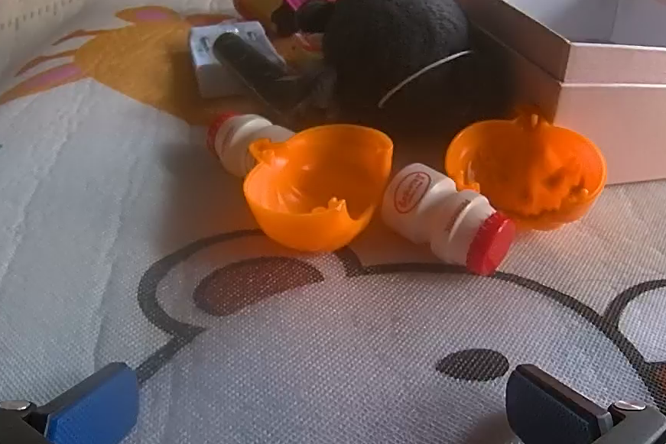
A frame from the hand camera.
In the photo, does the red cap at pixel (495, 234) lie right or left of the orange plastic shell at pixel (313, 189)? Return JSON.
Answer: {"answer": "right"}
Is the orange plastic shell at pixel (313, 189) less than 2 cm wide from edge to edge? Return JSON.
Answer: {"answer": false}
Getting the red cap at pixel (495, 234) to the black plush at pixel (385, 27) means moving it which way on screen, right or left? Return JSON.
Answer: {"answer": "left"}
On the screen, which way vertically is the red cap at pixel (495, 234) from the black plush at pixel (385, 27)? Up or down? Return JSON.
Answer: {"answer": "down"}
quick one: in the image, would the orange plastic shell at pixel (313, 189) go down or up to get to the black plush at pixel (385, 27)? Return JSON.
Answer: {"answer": "up"}
